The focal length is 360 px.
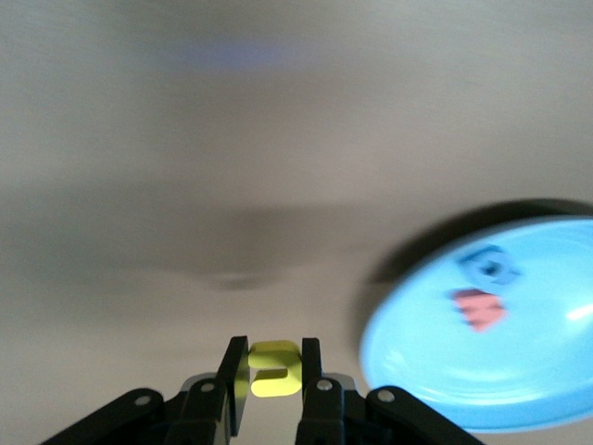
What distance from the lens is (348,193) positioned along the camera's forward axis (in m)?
0.192

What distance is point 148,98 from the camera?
0.167 m

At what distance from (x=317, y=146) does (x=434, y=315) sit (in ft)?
0.455

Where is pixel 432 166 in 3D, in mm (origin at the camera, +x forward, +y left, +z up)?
(182, -68, 29)

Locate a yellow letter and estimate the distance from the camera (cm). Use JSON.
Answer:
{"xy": [274, 369], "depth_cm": 15.7}

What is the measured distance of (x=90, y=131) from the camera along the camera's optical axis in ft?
0.579

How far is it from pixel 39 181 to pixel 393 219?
0.195 metres

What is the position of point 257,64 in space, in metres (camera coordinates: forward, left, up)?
(0.158, 0.018, 0.070)

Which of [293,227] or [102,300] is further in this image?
[102,300]

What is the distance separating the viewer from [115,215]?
0.204 m

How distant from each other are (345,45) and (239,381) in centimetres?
14.2

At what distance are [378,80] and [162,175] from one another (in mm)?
118

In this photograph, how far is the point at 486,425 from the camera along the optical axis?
275mm

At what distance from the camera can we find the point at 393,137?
17.4 cm

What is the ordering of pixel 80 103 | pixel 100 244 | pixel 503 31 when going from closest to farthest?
pixel 503 31 → pixel 80 103 → pixel 100 244

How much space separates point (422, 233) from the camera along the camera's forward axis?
0.204 m

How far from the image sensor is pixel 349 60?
156 millimetres

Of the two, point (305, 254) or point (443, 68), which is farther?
point (305, 254)
